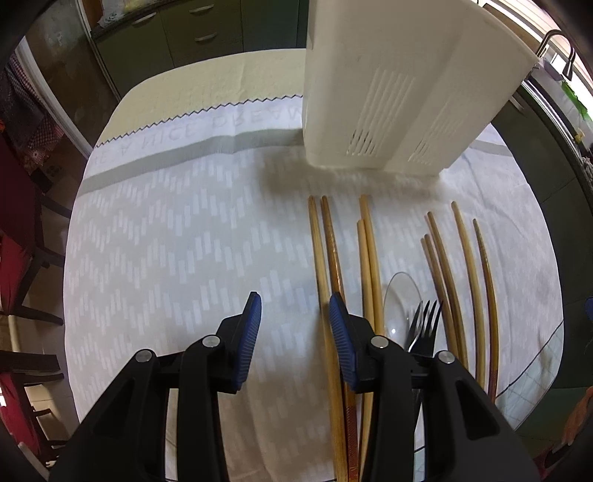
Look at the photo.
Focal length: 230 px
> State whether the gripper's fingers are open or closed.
Open
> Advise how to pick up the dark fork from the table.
Grip it gently across its handle, keeping clear of the tines and the sticks beside it.
> Q: distance between the black fork @ (424, 330) and the white slotted utensil holder @ (389, 92)? Tell me briefly.
Just about 15.5 centimeters.
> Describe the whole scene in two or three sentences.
A black two-fingered gripper reaches over a table covered with a pale patterned cloth, where several thin wooden sticks lie beside a clear spoon and a dark fork. A white plastic container with slots in its side stands at the far end of the table. Dark green cabinets and dark chairs with red seats are visible around the table.
